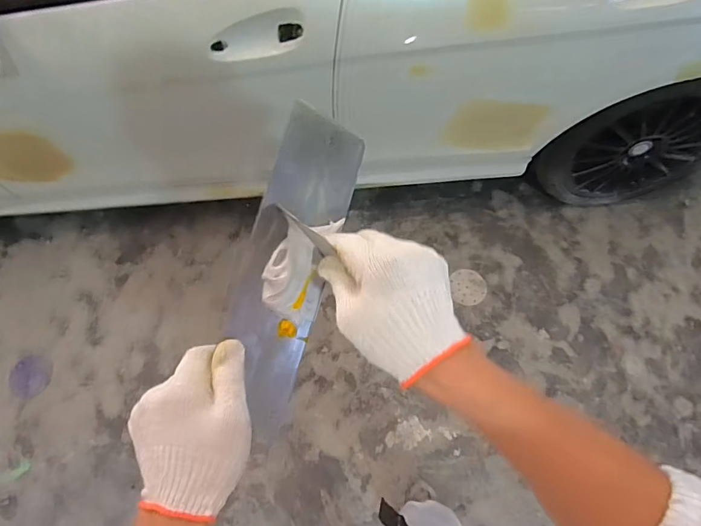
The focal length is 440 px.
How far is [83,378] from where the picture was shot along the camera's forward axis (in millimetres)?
1477

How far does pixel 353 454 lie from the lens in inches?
54.53

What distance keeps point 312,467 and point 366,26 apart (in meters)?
1.229

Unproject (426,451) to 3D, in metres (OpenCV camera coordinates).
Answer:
(0.239, 0.596, 1.382)

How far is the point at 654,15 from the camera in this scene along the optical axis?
104.8 centimetres

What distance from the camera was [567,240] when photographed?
1702mm

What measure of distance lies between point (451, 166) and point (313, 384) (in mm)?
895

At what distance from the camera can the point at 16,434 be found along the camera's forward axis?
1.386 metres

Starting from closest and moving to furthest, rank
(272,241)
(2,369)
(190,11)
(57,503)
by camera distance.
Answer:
(272,241)
(190,11)
(57,503)
(2,369)

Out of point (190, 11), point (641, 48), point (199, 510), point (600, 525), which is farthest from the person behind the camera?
point (641, 48)

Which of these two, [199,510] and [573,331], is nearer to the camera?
[199,510]

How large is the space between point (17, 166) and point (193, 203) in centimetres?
55.6

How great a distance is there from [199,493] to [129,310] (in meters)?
1.415

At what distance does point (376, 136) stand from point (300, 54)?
1.193 ft

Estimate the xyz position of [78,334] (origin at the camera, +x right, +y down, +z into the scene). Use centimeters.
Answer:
(-94.5, 24.9, 152.0)

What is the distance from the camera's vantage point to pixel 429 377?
1.026 ft

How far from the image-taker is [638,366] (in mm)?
1497

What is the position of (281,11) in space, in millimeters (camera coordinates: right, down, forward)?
(-156, -567, 989)

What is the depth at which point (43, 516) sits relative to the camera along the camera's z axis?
1.278 metres

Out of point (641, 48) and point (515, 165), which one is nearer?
point (641, 48)

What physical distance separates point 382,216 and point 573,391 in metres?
0.914

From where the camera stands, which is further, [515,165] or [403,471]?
[515,165]

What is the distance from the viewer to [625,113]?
1.315 metres
